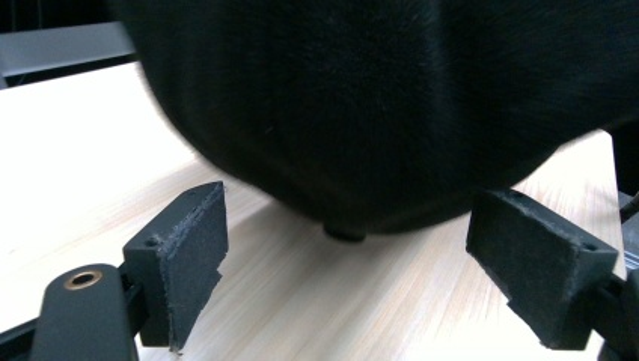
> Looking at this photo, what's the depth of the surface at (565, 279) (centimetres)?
6.5 centimetres
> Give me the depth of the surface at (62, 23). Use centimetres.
148.2 centimetres
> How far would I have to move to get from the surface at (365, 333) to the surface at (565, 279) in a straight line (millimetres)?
149 millimetres
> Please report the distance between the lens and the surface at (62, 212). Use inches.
9.3 inches
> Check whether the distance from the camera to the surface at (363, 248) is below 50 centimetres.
Yes
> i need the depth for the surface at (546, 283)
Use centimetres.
7.0 centimetres
